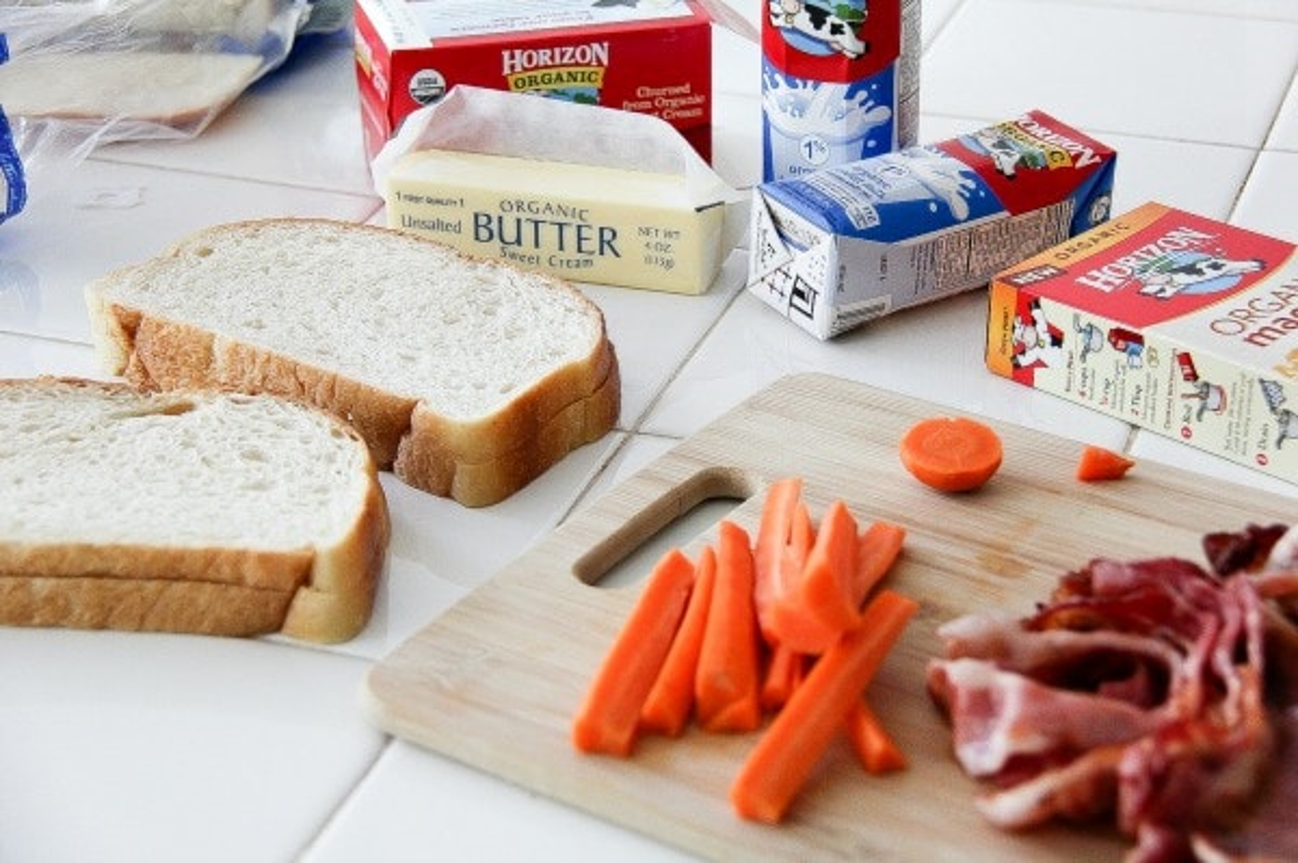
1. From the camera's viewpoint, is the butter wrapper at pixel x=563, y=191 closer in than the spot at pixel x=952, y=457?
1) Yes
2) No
2)
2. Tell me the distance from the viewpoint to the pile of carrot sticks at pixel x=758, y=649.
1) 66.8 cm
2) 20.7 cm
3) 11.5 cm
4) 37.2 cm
1)
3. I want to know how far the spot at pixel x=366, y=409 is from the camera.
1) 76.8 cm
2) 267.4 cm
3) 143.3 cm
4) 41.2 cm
1)
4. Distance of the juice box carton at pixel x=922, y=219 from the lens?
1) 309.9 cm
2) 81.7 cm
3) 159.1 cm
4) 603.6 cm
2)
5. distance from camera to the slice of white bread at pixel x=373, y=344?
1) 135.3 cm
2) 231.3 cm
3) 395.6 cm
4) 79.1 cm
4)
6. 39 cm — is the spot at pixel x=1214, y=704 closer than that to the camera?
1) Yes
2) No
2)
